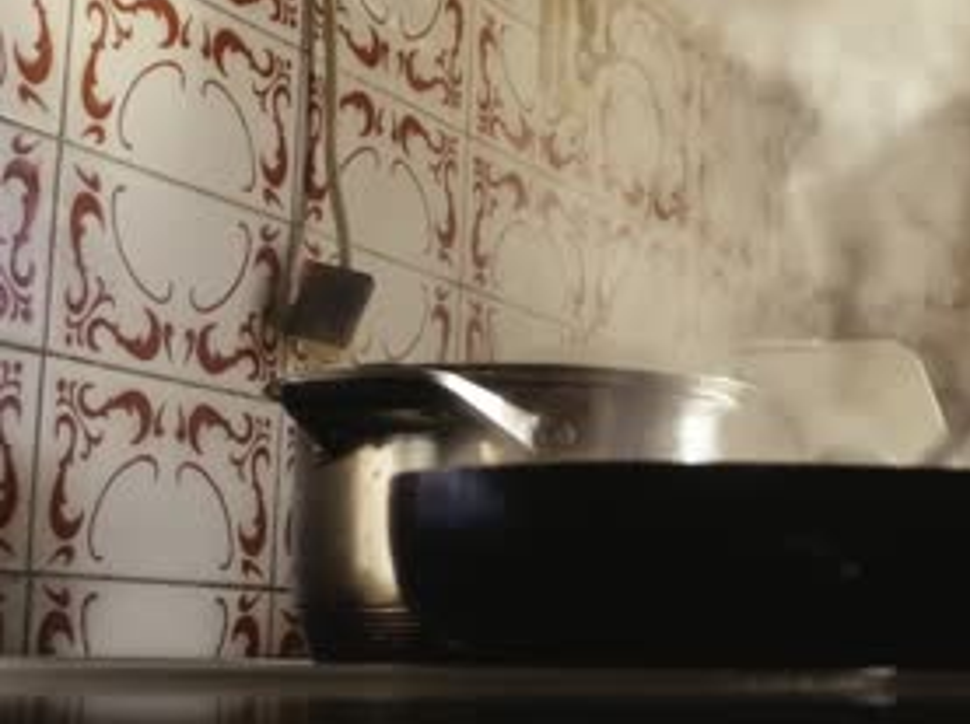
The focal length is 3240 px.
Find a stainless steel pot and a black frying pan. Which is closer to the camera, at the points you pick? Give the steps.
Stainless steel pot: at (474, 435), depth ≈ 133.1 cm
Black frying pan: at (842, 557), depth ≈ 106.2 cm
Compare the depths: 106.2 < 133.1
Closer: black frying pan
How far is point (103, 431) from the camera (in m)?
1.456
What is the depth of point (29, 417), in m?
1.408
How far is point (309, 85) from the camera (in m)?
1.635
